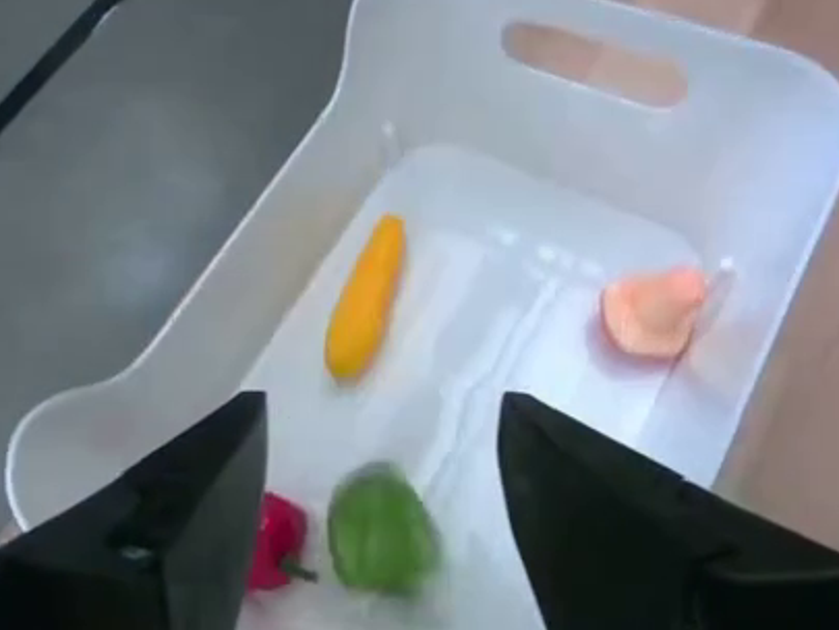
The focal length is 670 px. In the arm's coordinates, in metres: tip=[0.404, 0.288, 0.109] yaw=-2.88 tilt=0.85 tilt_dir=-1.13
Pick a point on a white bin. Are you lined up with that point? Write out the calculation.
White bin: at (782, 98)
Going straight down, the gripper lands at: (435, 523)
Offset right in the image ≈ 0.101 m
Offset up in the image ≈ 0.092 m
Image right, in the arm's axes = (cos(yaw), sin(yaw)) = (cos(-2.88), sin(-2.88)) = (-0.966, -0.259)
Image up, in the arm's axes = (-sin(yaw), cos(yaw)) = (0.259, -0.966)
Move = offset right · image right + offset up · image up = 0.101 · (-0.966, -0.259) + 0.092 · (0.259, -0.966) = (-0.074, -0.115) m
Goal = tip + move = (0.404, 0.288) + (-0.074, -0.115) = (0.330, 0.173) m
Length of the move = √((-0.074)² + (-0.115)²) = 0.137 m
Lined up (within 0.02 m)? 0.137 ≥ 0.02, so no
